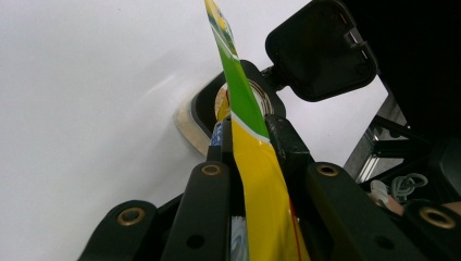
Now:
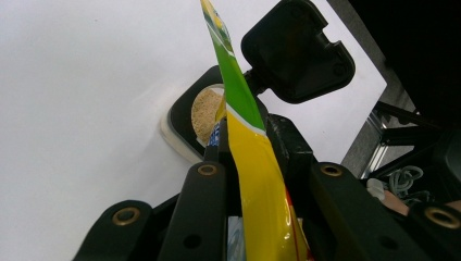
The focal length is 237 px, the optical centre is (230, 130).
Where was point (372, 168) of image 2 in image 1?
[363, 178]
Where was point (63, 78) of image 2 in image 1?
[84, 64]
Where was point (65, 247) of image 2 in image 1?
[76, 233]
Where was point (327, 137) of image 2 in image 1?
[332, 140]
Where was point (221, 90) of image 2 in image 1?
hidden
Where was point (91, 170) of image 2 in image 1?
[106, 157]
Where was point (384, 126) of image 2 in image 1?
[376, 138]
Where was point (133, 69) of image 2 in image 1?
[152, 60]
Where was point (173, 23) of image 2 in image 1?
[192, 19]
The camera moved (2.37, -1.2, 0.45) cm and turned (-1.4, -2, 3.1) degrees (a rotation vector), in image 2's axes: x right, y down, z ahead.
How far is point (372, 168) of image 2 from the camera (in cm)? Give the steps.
Match in image 1: (363, 178)
Lens distortion: small
Without the rotation = (363, 178) rotated by (1.4, 2, -3.1) degrees = (376, 165)
Shift in x = 376 - 372 = 4 px, too small to triangulate
Depth by eye: about 138.9 cm
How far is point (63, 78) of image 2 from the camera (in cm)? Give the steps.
Match in image 1: (84, 64)
Lens distortion: small
Without the rotation = (84, 64) rotated by (1.4, 2, -3.1) degrees = (91, 67)
Shift in x = 91 - 63 = 28 px
Pixels from centre = 91 - 230 = -139 px
Depth = (focal length * move right - pixels from centre * move ahead) / shift = (237 * 2.37 - (-139) * 0.45) / 28 = (561.69 - (-62.55)) / 28 = 624.24 / 28 = 22.3 cm
